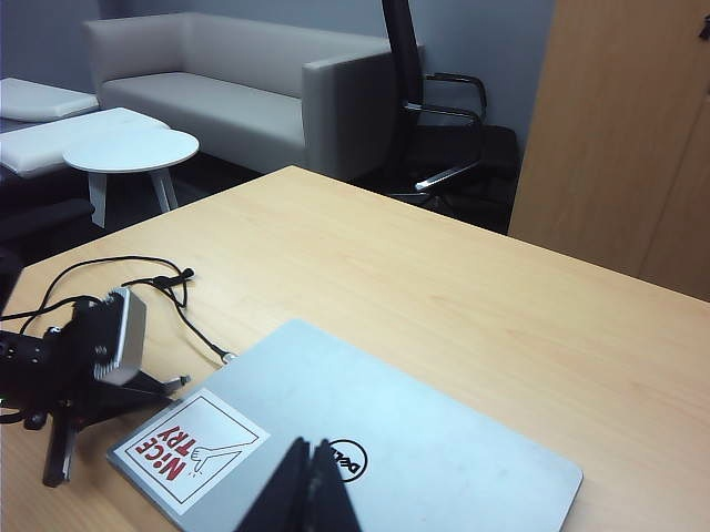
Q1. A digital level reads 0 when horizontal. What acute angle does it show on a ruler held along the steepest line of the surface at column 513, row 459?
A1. 0°.

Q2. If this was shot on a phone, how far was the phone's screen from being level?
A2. 59°.

